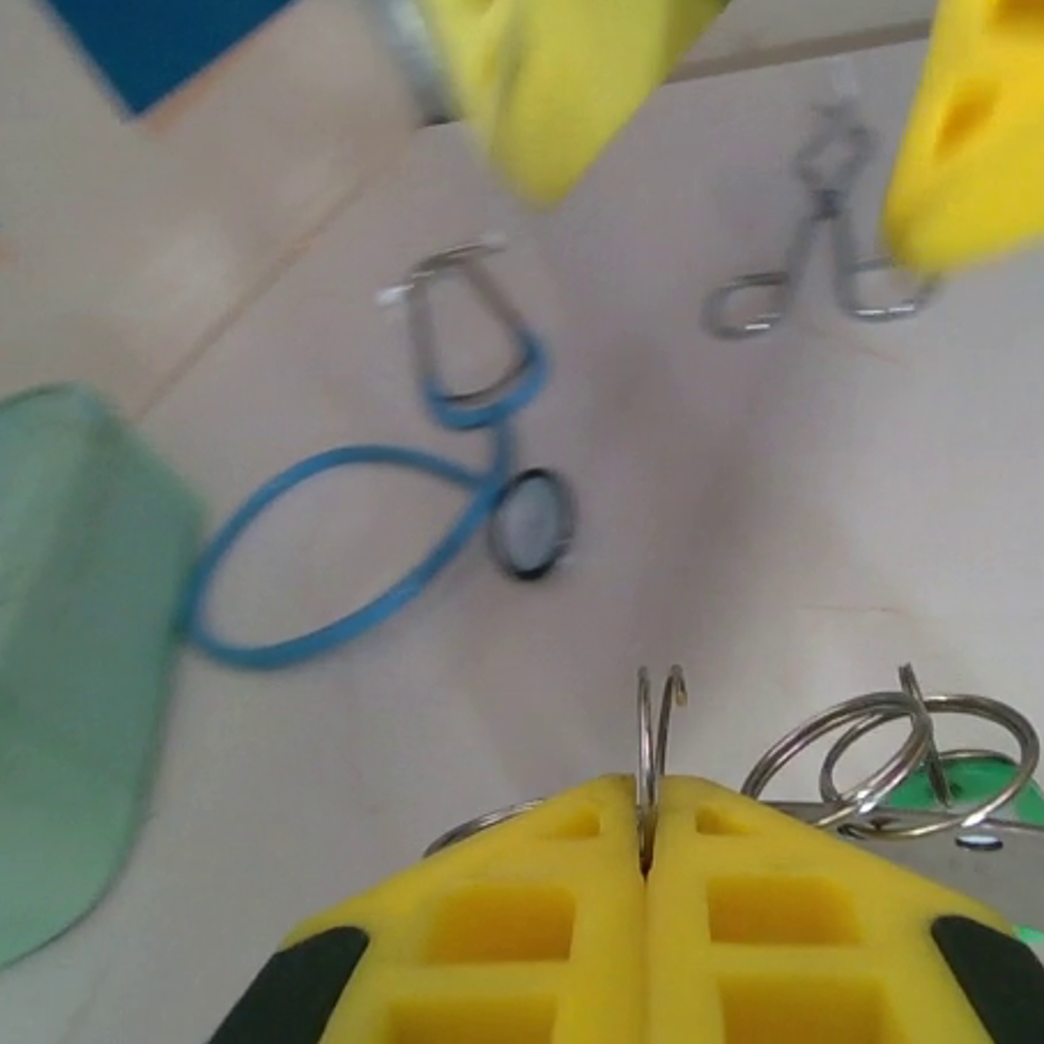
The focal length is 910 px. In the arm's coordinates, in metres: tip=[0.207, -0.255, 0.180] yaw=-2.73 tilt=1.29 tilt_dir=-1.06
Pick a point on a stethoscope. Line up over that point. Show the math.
Stethoscope: pixel (525, 509)
Going straight down, the gripper lands: below the picture
Offset right in the picture ≈ -0.104 m
Offset up in the picture ≈ 0.227 m
Picture right, in the arm's axes = (cos(yaw), sin(yaw)) = (cos(-2.73), sin(-2.73)) = (-0.916, -0.400)
Picture up, in the arm's axes = (-sin(yaw), cos(yaw)) = (0.400, -0.916)
Move = offset right × picture right + offset up × picture up = -0.104 × (-0.916, -0.400) + 0.227 × (0.400, -0.916) = (0.186, -0.166) m
Goal = tip + move = (0.207, -0.255) + (0.186, -0.166) = (0.393, -0.421) m
Distance to move = √(0.186² + (-0.166)²) = 0.249 m
Lined up already (within 0.02 m)? 0.249 ≥ 0.02, so no
